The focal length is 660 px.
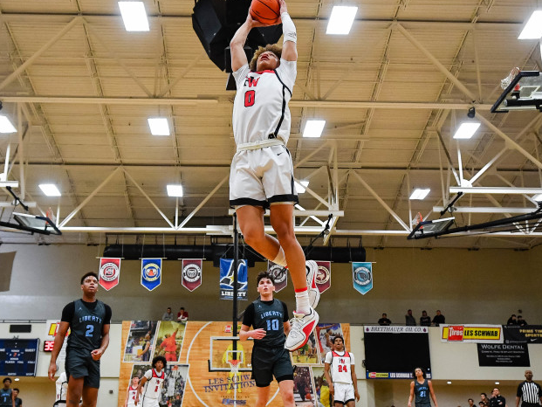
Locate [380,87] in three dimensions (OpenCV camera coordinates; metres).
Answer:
(2.80, -2.96, 16.87)

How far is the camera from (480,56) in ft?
52.1

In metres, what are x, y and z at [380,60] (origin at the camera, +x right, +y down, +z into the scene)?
(2.61, -3.43, 15.84)

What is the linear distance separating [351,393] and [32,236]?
21.1 m

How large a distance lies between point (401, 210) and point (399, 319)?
6.26m

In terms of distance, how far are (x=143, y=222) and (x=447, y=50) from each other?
15.5 meters

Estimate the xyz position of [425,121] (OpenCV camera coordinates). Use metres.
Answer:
(4.37, -2.32, 18.74)

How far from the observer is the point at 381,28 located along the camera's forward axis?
14.6m

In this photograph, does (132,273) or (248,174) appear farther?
(132,273)

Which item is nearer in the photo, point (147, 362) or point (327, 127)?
point (327, 127)

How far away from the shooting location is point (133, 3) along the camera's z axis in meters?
12.1

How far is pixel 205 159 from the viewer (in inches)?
830

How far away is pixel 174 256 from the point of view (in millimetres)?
23499

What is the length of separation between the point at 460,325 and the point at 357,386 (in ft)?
16.1

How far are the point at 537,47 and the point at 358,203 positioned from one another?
10.9 m

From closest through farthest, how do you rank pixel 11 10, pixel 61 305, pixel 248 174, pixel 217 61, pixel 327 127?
pixel 248 174
pixel 217 61
pixel 11 10
pixel 327 127
pixel 61 305

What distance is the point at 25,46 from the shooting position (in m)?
15.2

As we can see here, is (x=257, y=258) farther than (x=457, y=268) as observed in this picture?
No

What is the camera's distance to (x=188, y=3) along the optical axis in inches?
545

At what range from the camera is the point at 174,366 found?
23.6 m

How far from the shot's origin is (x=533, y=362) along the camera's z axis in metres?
25.0

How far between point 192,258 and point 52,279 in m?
7.86

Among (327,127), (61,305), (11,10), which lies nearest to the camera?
(11,10)
